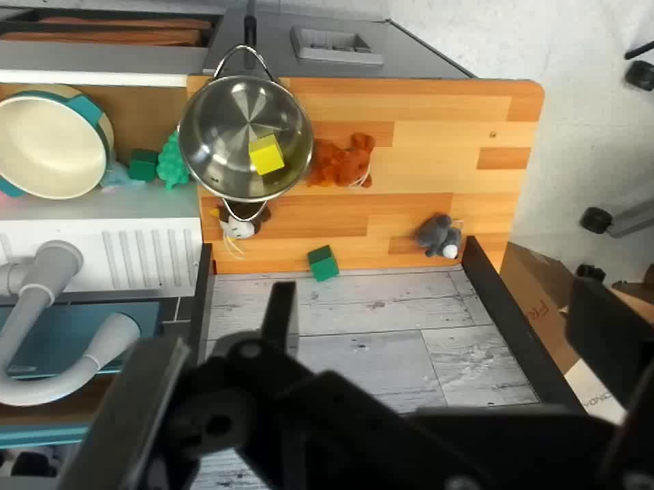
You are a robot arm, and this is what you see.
farther from camera: the yellow block at (266,154) or the grey plushy? Answer in a sentence. Between the yellow block at (266,154) and the grey plushy, the one lying at greater depth is the grey plushy.
How much jaw opening does the grey plushy require in inches? Answer in a sentence. The real-world width of the grey plushy is close to 2.0 in.
how far the green block at (323,263) from the grey plushy at (439,237)
[inches] Answer in a sentence. The estimated distance from the grey plushy to the green block at (323,263) is 6.0 in.
